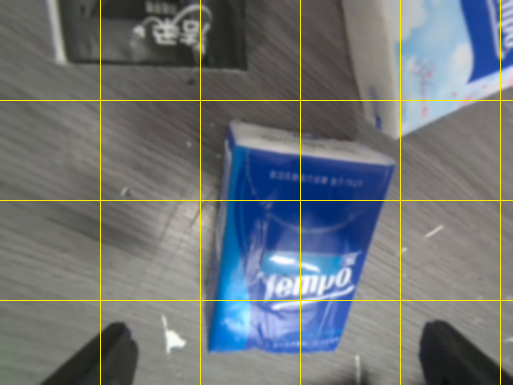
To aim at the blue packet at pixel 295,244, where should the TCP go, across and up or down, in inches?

Right 0 inches, then up 1 inch

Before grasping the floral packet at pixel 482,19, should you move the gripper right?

Yep

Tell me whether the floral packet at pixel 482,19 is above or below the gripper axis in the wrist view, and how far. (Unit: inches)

Up 3 inches

